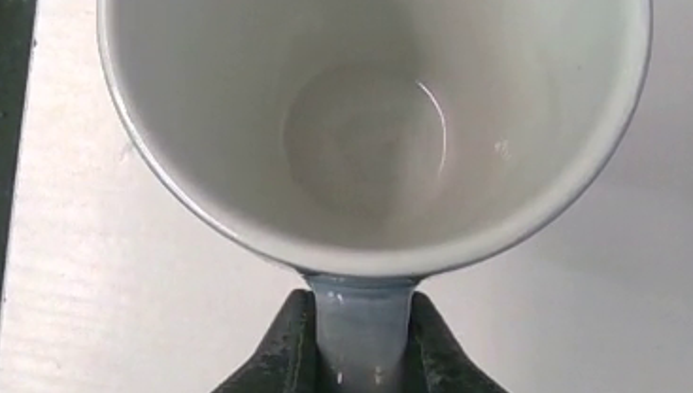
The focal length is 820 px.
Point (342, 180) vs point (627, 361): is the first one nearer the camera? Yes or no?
yes
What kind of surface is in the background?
a plain whitish flat surface
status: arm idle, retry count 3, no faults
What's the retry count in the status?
3
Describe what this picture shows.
Two dark gripper fingers hold an empty mug by its grey handle, seen from above over a whitish surface.
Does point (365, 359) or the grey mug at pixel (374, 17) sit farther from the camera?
the grey mug at pixel (374, 17)
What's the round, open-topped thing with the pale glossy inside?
a mug
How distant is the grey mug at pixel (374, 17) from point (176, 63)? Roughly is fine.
about 4 centimetres
